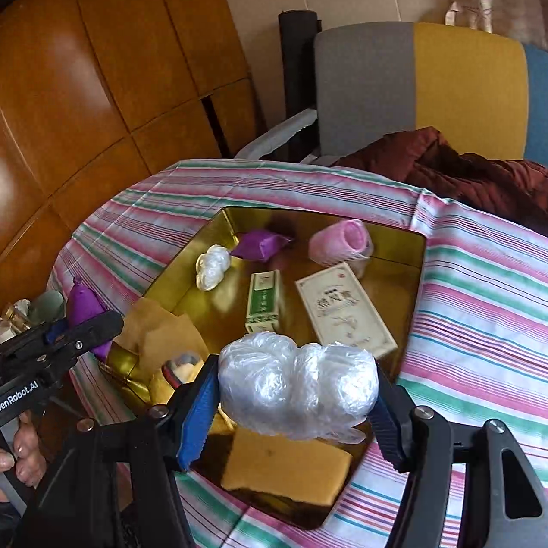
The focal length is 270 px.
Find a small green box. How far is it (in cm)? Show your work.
Pixel: (264, 302)
Edges: (247, 300), (281, 303)
Apparent span = √((281 − 247)² + (303 − 300)²) = 34 px
Actual span ≈ 3.5 cm
Depth = focal length × actual span / apparent span = 270 × 3.5 / 34 = 27.8 cm
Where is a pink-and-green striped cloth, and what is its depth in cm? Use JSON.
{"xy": [490, 289], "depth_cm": 24.3}
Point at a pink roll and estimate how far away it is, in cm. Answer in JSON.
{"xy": [339, 242], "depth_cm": 25.3}
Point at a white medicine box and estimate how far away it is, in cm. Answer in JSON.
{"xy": [346, 308], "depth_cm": 21.3}
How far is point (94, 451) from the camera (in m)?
0.050
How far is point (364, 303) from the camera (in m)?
0.211
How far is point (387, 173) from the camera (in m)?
0.468
